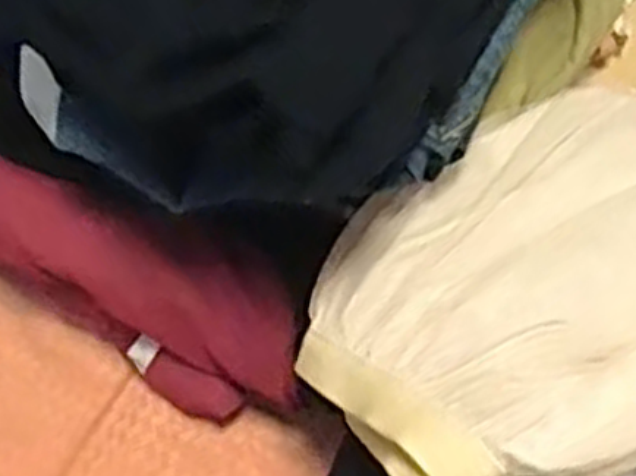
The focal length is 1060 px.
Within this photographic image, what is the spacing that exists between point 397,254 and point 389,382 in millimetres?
83

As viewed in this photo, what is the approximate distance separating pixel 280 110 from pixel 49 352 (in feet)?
1.242

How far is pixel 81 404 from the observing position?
74.4 cm

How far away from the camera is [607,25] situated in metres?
0.639

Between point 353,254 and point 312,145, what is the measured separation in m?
0.140

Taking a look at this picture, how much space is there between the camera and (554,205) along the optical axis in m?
0.573

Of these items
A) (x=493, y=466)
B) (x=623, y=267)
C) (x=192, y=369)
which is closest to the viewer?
(x=493, y=466)

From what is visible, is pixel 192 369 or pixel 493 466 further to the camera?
pixel 192 369

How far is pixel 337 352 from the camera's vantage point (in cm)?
56.1

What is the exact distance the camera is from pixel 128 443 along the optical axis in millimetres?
738

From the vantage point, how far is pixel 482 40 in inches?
20.48

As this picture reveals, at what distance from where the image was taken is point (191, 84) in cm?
45.7

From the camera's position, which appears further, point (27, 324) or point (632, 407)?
point (27, 324)

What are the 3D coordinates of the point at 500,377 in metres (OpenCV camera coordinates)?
(0.087, 0.067, 0.503)

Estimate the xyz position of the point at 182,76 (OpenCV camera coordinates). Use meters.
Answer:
(-0.057, -0.068, 0.455)

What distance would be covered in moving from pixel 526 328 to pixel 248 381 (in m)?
0.231

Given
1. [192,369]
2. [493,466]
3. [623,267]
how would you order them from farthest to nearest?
[192,369] → [623,267] → [493,466]

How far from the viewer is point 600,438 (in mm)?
491

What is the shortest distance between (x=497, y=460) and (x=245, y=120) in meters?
0.193

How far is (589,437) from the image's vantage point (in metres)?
0.491

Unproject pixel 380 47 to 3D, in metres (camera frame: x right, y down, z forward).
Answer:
(0.026, -0.078, 0.439)

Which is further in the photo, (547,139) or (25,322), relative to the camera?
(25,322)

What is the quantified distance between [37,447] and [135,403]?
73 mm
